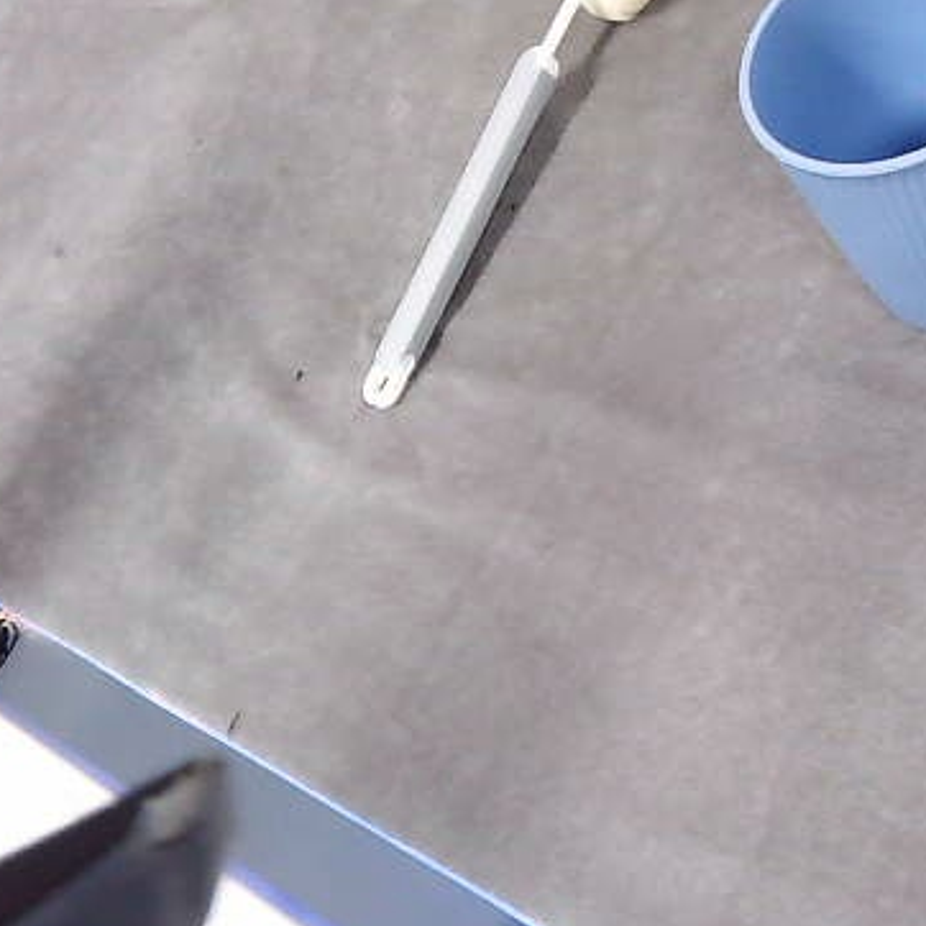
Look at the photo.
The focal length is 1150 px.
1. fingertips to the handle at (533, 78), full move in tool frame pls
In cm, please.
Using the gripper's own axes, the move from the fingertips to the handle at (533, 78) is 4.3 cm left, 8.6 cm up and 41.3 cm forward.
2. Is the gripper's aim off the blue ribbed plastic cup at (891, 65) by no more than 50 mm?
No.
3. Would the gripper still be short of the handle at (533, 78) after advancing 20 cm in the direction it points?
Yes.
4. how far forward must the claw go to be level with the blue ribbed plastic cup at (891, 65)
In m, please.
The approach-axis offset between the TCP and the blue ribbed plastic cup at (891, 65) is 0.278 m.
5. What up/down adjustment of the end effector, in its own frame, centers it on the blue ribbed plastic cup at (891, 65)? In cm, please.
The up/down offset of the blue ribbed plastic cup at (891, 65) from the tool axis, in the gripper's own frame, is 8.6 cm up.
